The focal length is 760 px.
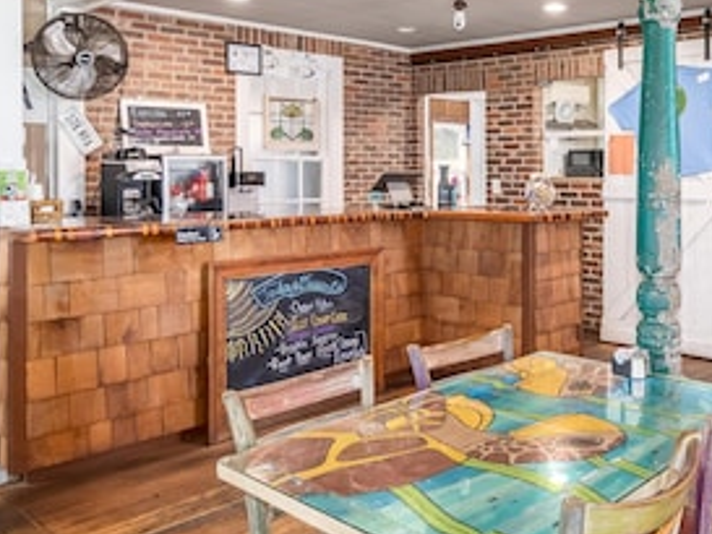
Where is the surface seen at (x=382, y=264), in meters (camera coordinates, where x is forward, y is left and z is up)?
(4.46, -0.17, 0.02)

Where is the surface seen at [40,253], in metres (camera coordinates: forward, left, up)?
(3.47, 1.24, 0.08)

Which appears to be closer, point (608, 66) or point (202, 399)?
point (202, 399)

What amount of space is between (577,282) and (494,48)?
260 cm

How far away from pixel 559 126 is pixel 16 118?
393 centimetres

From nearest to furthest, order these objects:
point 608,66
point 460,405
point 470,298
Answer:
point 460,405 → point 470,298 → point 608,66

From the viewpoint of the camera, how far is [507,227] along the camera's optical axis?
4.34 m

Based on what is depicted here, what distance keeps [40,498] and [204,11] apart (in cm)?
351

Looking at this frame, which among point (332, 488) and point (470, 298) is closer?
point (332, 488)

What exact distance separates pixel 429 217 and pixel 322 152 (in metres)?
2.15

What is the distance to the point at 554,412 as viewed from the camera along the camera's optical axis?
6.33ft

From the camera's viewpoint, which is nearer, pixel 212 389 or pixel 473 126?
pixel 212 389

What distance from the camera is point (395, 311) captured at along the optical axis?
15.4 feet

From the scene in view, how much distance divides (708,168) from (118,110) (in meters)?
4.10

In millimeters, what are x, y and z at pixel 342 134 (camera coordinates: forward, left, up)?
(6638, 81, 1155)

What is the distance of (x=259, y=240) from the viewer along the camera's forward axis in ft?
13.1

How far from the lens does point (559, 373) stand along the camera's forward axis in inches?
89.6

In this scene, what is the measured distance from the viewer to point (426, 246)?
4.75 metres

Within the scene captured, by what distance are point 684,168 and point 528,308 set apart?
1819 millimetres

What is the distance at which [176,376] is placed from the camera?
3.90 m

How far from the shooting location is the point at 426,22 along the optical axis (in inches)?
227

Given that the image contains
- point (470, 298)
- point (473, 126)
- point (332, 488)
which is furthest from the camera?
point (473, 126)

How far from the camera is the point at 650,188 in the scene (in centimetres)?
221
